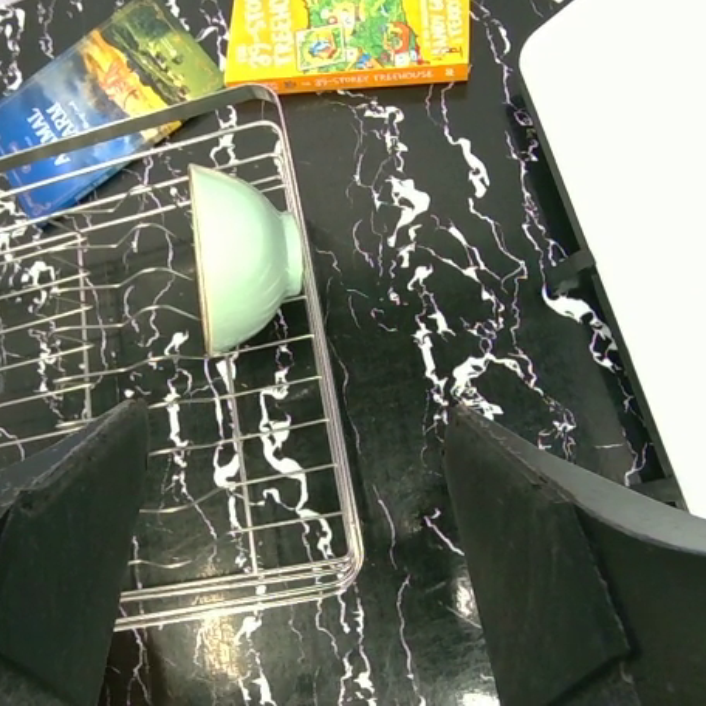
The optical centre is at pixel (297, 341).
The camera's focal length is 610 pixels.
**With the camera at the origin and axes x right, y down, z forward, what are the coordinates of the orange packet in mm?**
(40, -264, 492)

